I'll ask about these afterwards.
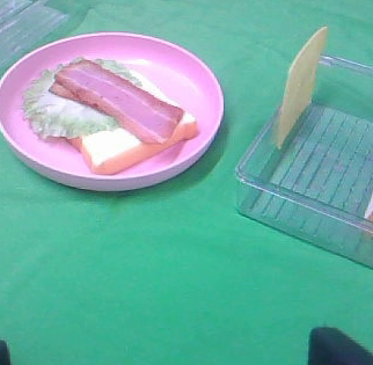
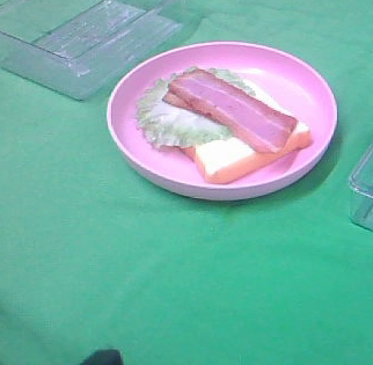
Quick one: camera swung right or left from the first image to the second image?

Left.

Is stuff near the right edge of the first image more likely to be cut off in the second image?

Yes.

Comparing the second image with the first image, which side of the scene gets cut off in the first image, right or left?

Left.

